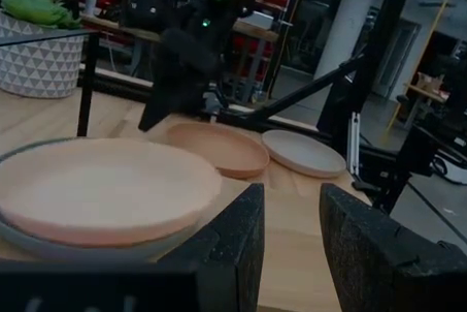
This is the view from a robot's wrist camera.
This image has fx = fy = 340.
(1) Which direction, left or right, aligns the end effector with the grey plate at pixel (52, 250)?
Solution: left
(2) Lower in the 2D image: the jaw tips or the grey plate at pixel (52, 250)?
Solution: the grey plate at pixel (52, 250)
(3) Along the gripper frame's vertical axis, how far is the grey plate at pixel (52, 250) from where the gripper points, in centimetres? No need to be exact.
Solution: down by 10
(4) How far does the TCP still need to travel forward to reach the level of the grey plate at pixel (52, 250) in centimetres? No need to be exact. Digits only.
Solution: 10
